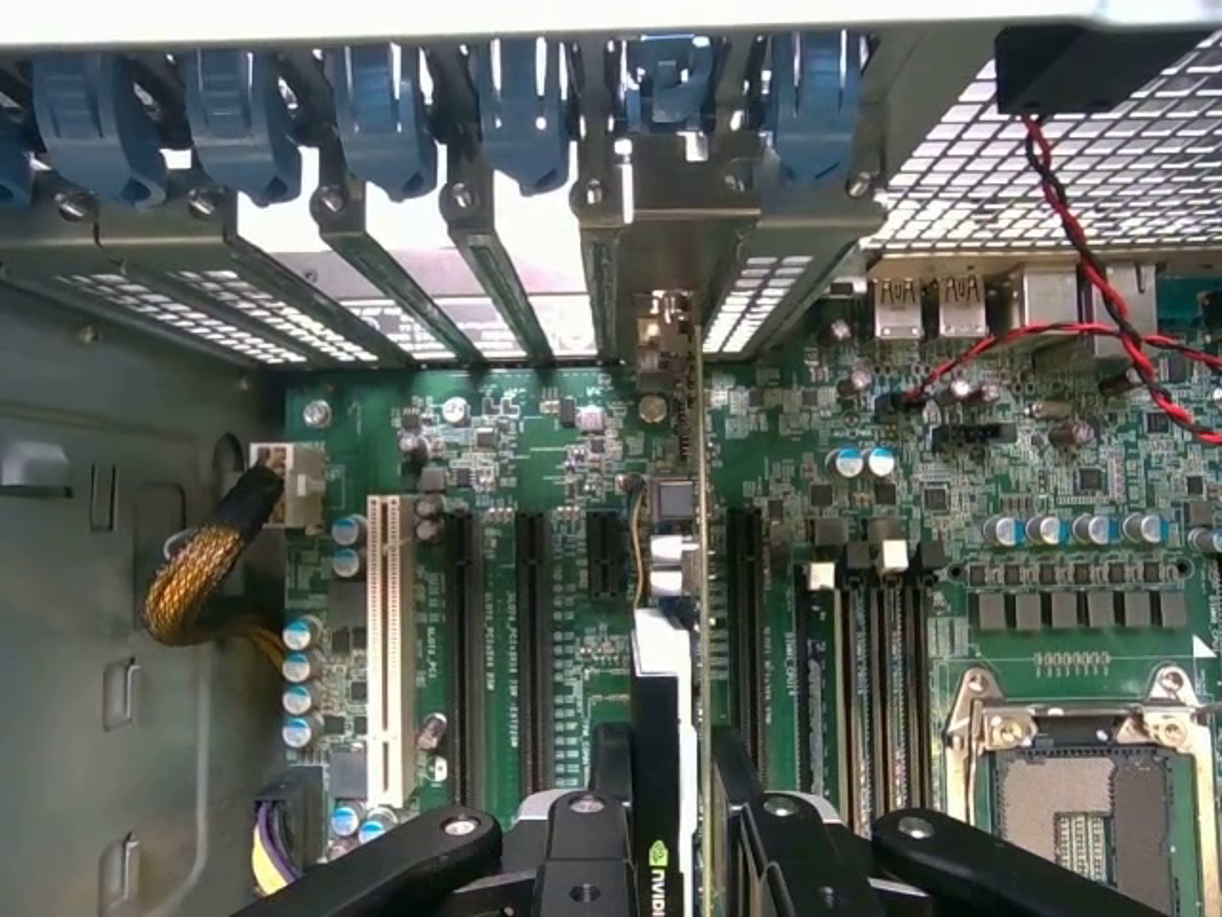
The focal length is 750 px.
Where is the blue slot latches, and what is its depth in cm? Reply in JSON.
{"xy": [382, 96], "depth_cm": 9.9}
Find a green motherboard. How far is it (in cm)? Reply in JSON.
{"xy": [495, 430], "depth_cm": 22.4}
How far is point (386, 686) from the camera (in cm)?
21.0
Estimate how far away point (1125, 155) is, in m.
0.138
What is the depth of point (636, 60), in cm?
10.5
